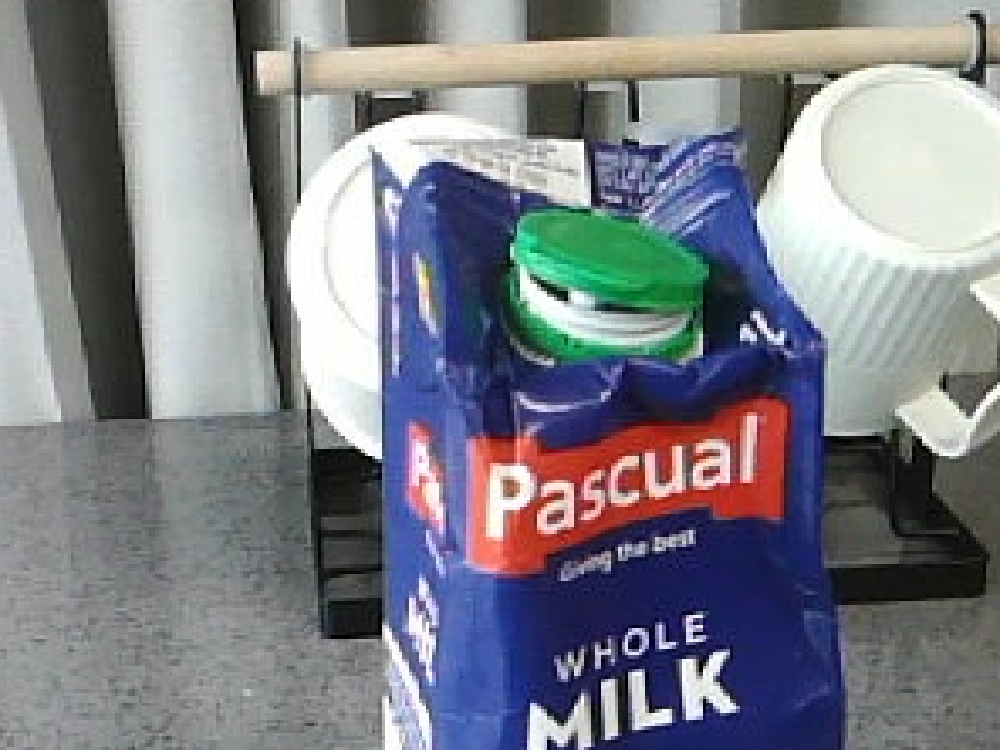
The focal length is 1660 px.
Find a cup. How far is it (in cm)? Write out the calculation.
Position in the image: (903, 197)
Edges: (858, 71), (982, 443)
Size in pixels = √((982 - 858)² + (443 - 71)²) = 392 px
True size ≈ 12.0 cm
Depth = focal length · true size / size in pixels = 1660 · 12.0 / 392 = 50.8 cm
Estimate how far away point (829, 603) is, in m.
0.259
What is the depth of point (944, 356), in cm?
51.6
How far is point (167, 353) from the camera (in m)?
0.715
